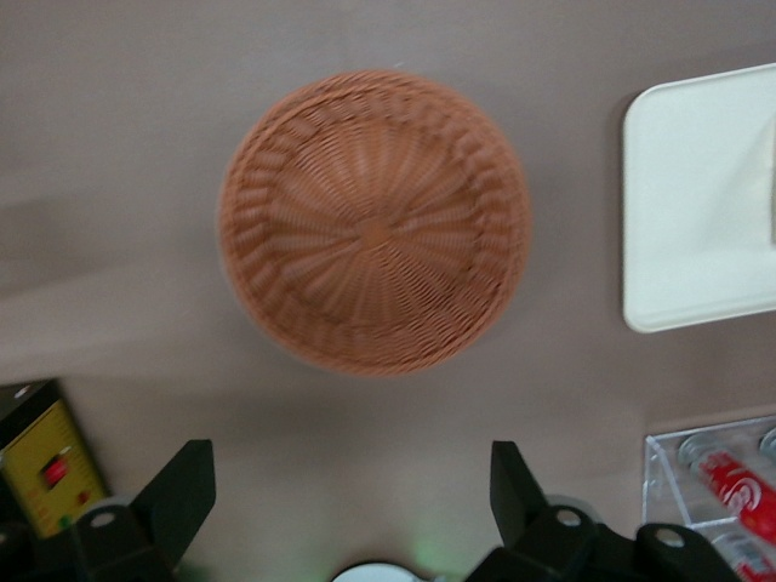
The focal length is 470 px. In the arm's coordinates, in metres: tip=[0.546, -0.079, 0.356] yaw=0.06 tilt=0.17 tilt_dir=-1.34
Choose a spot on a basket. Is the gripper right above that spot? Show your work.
Basket: at (376, 217)
Going straight down, the gripper lands at: (368, 240)
Gap right in the image ≈ 0.008 m
Gap up in the image ≈ 0.024 m
Image right, in the arm's axes = (cos(yaw), sin(yaw)) = (cos(0.06), sin(0.06)) = (0.998, 0.060)
Image up, in the arm's axes = (-sin(yaw), cos(yaw)) = (-0.060, 0.998)
Move = gap right × image right + gap up × image up = 0.008 × (0.998, 0.060) + 0.024 × (-0.060, 0.998) = (0.007, 0.024) m
Target = tip + move = (0.546, -0.079) + (0.007, 0.024) = (0.553, -0.055) m
Distance to move = √(0.007² + 0.024²) = 0.025 m
Lined up (within 0.02 m)? 0.025 ≥ 0.02, so no
